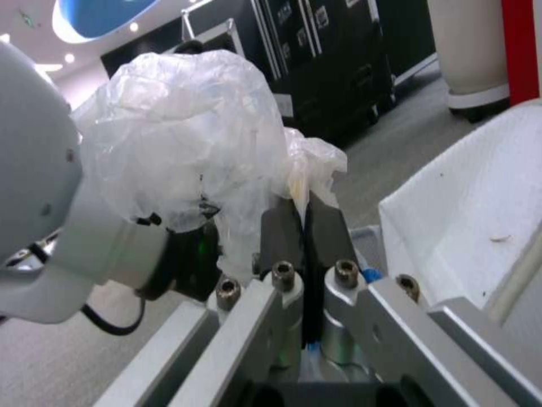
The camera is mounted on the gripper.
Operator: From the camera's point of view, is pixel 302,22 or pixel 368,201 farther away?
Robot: Pixel 302,22.
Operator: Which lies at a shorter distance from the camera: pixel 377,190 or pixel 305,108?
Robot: Pixel 377,190.
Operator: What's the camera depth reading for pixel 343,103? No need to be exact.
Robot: 5ft.
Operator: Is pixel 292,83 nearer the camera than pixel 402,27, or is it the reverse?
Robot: Pixel 292,83.
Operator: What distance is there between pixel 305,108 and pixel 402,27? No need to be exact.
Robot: 3ft.
